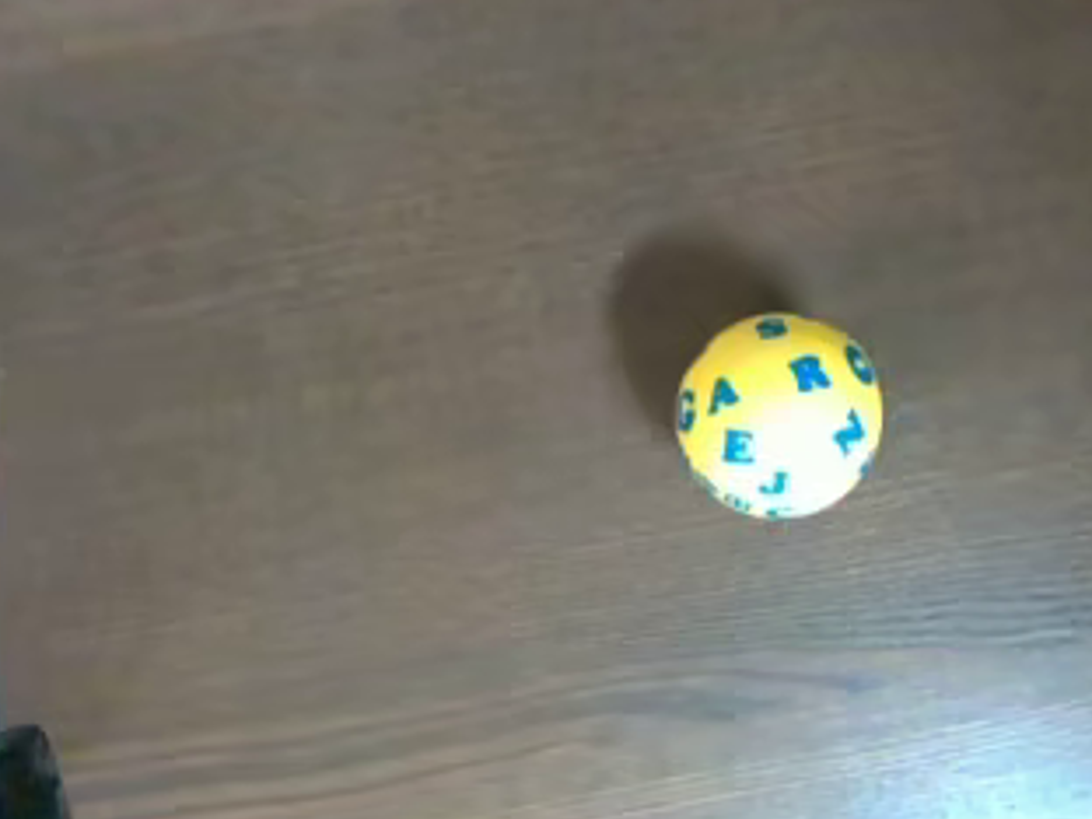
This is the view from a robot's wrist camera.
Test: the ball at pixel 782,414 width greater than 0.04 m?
yep

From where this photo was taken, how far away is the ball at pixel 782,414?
0.342 m

